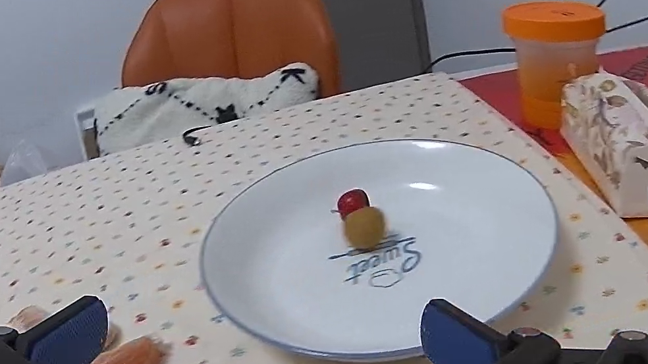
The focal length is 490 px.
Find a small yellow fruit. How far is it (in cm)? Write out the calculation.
Position in the image: (366, 225)
Opposite edges: (364, 207), (364, 251)
Size in the image = 251 − 207 = 44 px
Actual size ≈ 2.7 cm
Distance from the camera = focal length × actual size ÷ size in the image = 490 × 2.7 ÷ 44 = 30.1 cm
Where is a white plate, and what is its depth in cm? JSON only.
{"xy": [472, 228], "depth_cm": 28.7}
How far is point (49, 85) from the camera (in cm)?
171.9
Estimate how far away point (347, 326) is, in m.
0.252
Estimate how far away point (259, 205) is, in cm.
33.6
